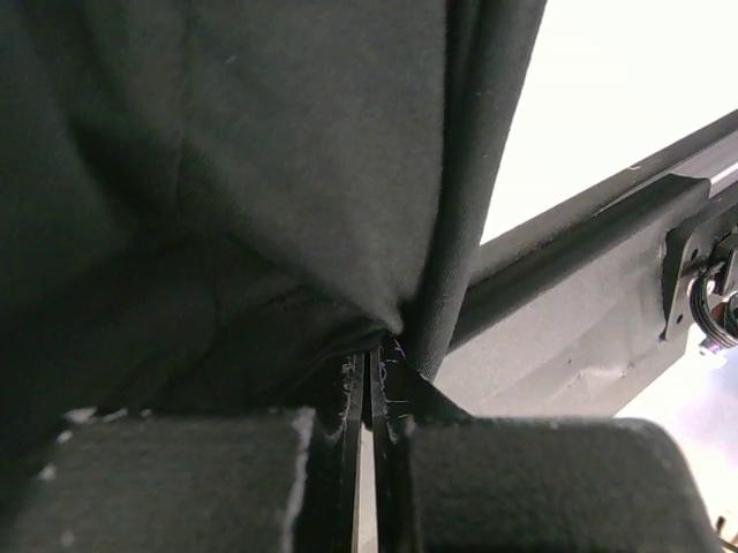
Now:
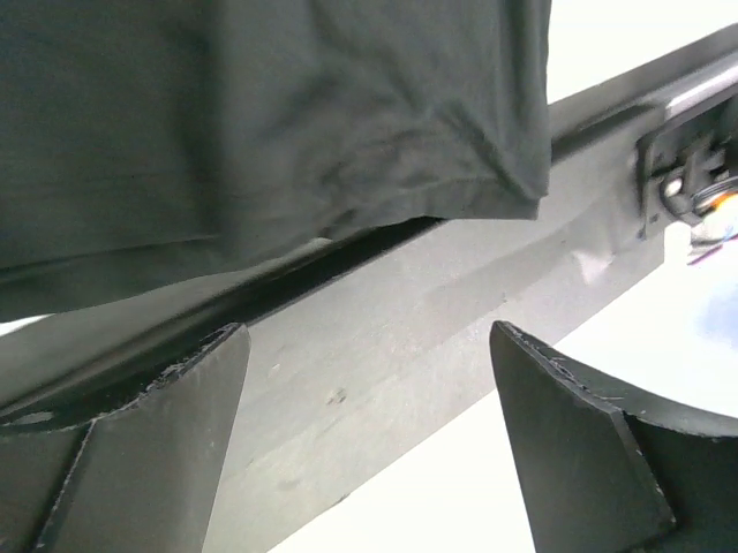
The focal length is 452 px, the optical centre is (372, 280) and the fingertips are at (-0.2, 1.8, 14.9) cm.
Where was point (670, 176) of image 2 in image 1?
[709, 274]
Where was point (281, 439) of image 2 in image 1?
out of view
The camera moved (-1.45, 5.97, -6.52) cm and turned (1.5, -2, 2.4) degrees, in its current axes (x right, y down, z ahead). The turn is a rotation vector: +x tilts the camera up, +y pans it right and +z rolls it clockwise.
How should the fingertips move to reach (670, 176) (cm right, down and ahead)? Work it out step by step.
In image 1: (709, 274)
Lens distortion: small
Corrected for the turn = (709, 274) rotated by (-1.5, 2, -2.4) degrees = (734, 271)
Disparity in y = 271 - 176 = 95 px
Pixels from centre = 271 - 280 = -9 px
Depth = (focal length * move down - pixels from centre * move ahead) / disparity = (452 * 5.97 - (-9) * (-6.52)) / 95 = (2698.44 - 58.68) / 95 = 2639.76 / 95 = 27.8 cm
Right of the camera ~ 18.5 cm
Down from the camera ~ -6.4 cm
From the fingertips = (right, down, depth) - fingertips = (18.5, -6.4, 27.8) - (-0.2, 1.8, 14.9) = (18.7, -8.2, 12.9) cm
Would closing now pinch that exact spot? no
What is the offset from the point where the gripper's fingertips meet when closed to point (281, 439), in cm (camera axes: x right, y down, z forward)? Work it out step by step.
In image 1: out of view, so can't triangulate
Estimated depth ~ 19.9 cm
Right of the camera = (x - centre x) * depth / focal length = (281 - 372) * 19.9 / 452 = -4.0 cm
Down from the camera = (y - centre y) * depth / focal length = (439 - 280) * 19.9 / 452 = 7.0 cm
From the fingertips = (right, down, depth) - fingertips = (-4.0, 7.0, 19.9) - (-0.2, 1.8, 14.9) = (-3.8, 5.2, 5.0) cm
Would closing now pinch that exact spot? no
